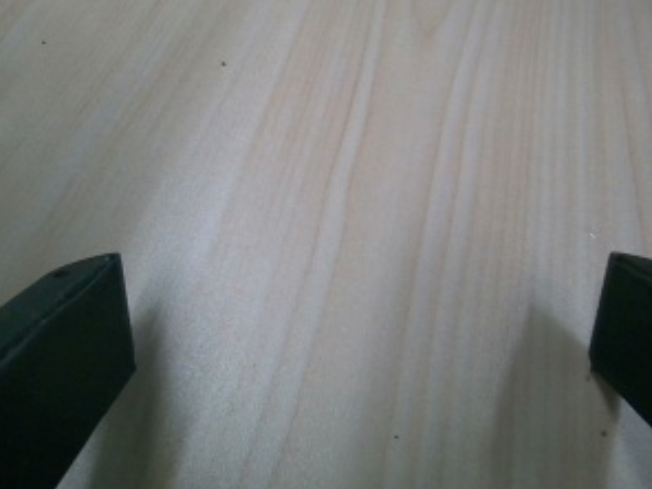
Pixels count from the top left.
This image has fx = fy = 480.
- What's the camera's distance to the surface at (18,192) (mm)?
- 112 mm
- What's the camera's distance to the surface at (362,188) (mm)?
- 117 mm
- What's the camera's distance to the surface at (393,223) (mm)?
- 113 mm
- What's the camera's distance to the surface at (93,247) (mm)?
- 107 mm
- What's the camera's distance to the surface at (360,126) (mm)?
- 125 mm
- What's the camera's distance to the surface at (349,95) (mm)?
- 130 mm
